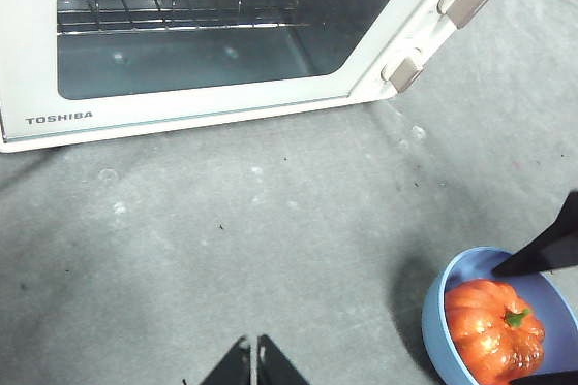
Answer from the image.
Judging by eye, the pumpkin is 0.345 metres from the camera.
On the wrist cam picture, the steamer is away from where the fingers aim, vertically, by 0.071 metres up.
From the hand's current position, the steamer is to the left.
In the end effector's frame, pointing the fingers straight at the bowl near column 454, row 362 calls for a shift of 0.139 metres right and 0.127 metres down.
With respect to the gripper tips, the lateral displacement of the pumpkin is 0.174 metres right.
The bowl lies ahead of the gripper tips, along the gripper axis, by 0.175 metres.
